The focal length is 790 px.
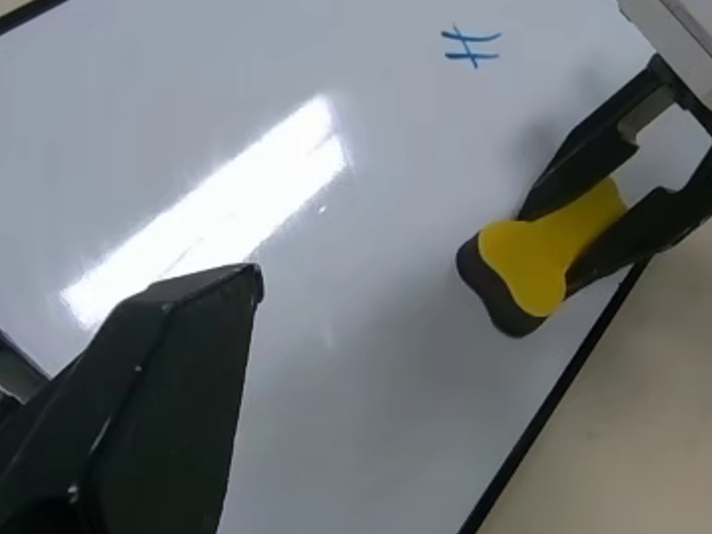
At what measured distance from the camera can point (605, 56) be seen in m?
0.324

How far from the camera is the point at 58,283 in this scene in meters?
0.217

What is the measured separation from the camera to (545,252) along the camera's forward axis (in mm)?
253

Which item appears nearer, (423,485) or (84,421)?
(84,421)

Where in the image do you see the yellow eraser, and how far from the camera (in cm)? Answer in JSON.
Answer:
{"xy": [543, 258], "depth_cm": 25.2}

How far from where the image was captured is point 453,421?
0.252m

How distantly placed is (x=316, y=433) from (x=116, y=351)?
0.544 ft

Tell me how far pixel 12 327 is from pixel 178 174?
0.204 ft

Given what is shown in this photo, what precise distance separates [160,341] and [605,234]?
0.636 feet

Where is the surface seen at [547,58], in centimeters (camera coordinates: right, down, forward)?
(7.9, -8.6, 31.4)

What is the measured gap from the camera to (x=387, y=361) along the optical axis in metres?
0.249

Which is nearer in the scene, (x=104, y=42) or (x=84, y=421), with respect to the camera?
(x=84, y=421)

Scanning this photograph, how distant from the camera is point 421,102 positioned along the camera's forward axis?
28.6 cm

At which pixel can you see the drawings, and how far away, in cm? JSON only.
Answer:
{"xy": [467, 46], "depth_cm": 30.4}

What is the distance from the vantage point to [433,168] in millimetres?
278

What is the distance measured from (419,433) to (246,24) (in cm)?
14.4

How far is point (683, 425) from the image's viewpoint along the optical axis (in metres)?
0.261

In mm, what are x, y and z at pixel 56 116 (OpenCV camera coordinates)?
(-82, -42, 228)
